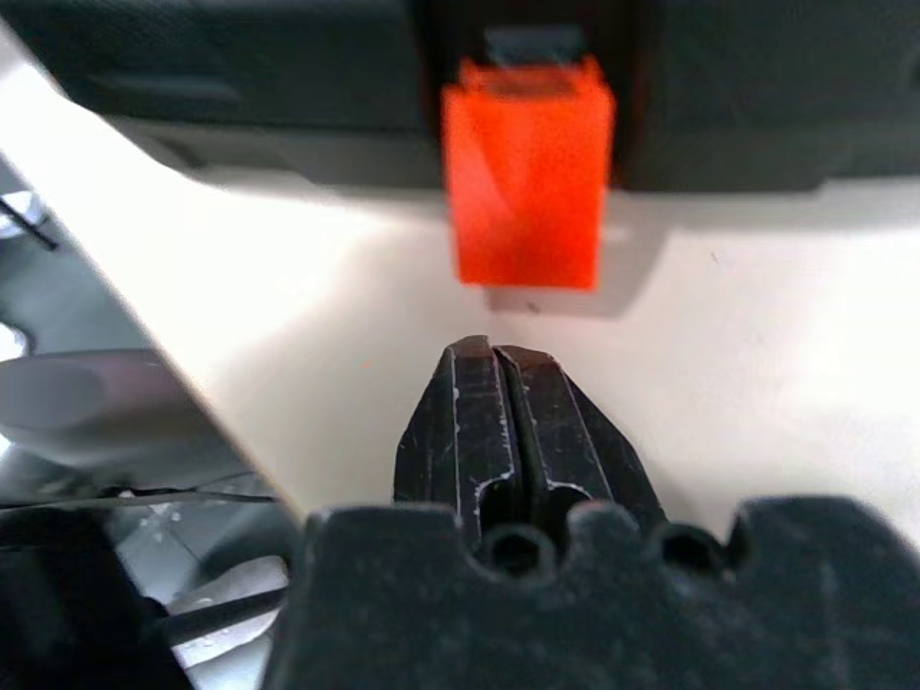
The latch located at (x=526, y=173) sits 8 cm from the camera.
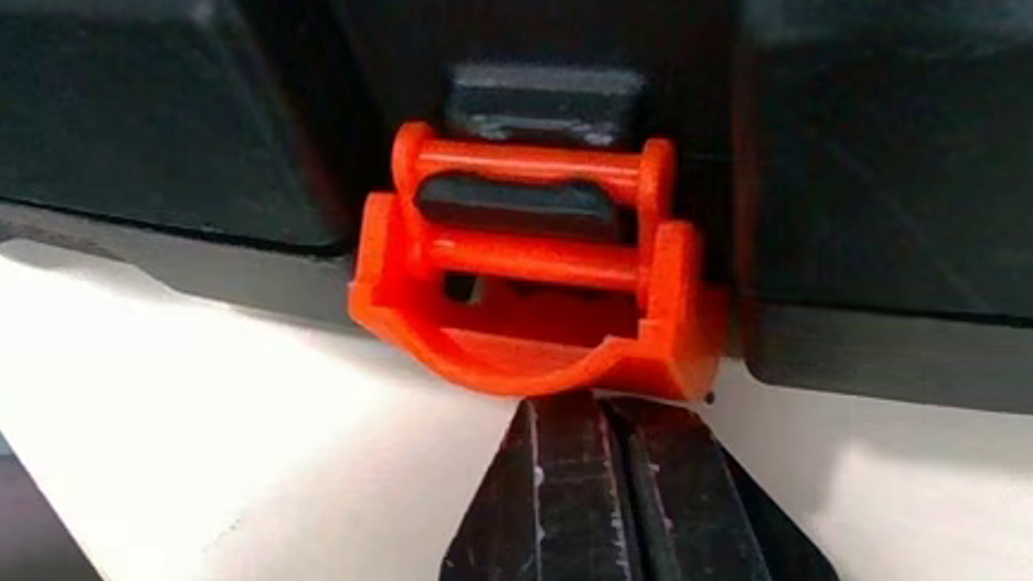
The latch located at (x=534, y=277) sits 7 cm from the camera.
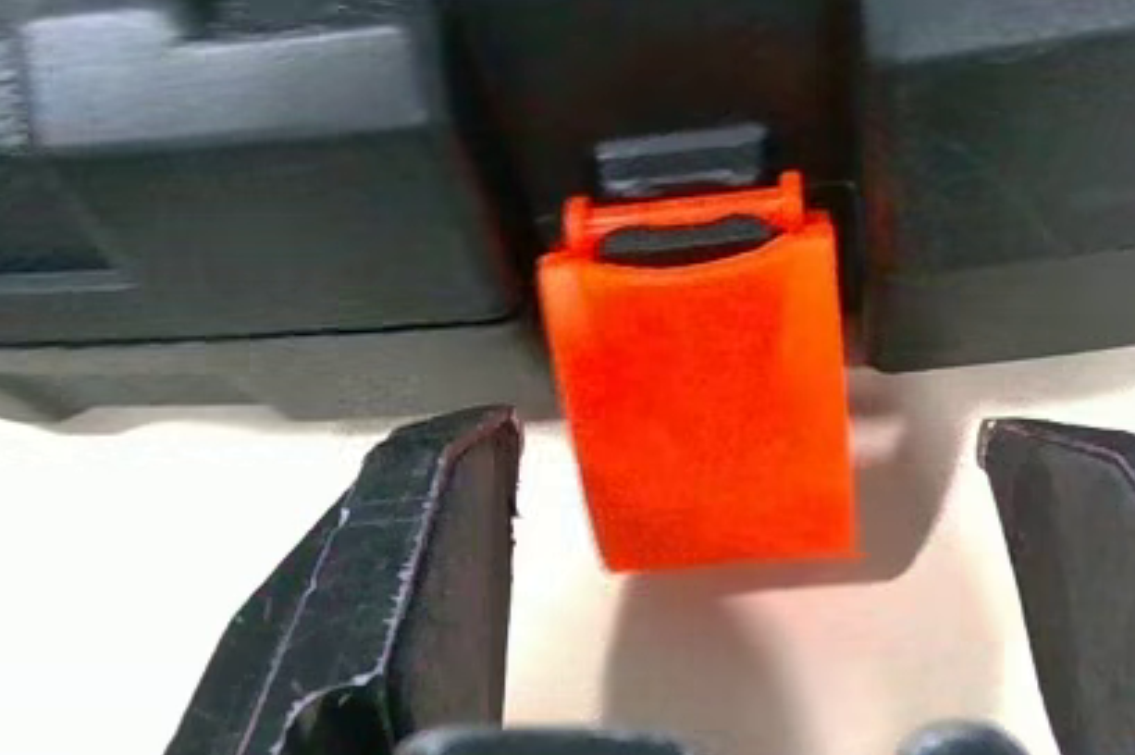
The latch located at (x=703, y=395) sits 10 cm from the camera.
